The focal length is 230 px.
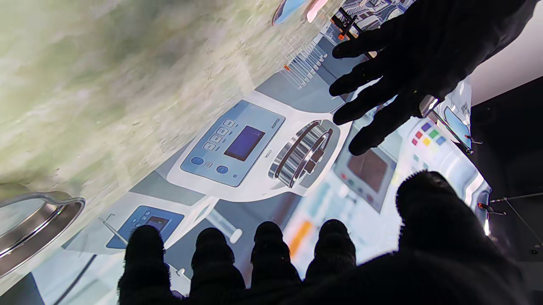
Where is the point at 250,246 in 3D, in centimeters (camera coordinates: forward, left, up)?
(58.8, 5.0, -23.7)

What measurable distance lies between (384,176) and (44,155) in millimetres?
985

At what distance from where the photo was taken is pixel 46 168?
0.197 metres

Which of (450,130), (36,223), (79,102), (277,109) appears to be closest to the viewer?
(79,102)

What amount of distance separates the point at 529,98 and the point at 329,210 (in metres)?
3.981

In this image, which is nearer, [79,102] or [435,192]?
[435,192]

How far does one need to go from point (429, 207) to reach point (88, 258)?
600 mm

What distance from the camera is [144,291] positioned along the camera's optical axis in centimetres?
8.1

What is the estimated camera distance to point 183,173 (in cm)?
59.6

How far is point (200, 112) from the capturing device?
0.453 meters

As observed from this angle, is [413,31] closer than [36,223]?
Yes

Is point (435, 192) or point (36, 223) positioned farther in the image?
point (36, 223)

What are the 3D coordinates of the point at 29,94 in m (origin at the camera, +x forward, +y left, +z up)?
(0.130, 0.138, 0.034)

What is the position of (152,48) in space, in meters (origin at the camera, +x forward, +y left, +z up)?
(0.186, 0.095, 0.085)

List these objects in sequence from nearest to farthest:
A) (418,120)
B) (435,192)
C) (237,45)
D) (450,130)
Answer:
(435,192) < (237,45) < (418,120) < (450,130)

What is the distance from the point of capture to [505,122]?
3028 millimetres

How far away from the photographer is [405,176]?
3.222 feet

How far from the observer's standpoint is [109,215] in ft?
1.629

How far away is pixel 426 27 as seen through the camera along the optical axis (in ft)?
0.660

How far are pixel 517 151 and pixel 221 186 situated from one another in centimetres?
381.9

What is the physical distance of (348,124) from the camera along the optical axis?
3.168 feet

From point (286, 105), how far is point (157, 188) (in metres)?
0.514

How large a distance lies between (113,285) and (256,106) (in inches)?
23.59
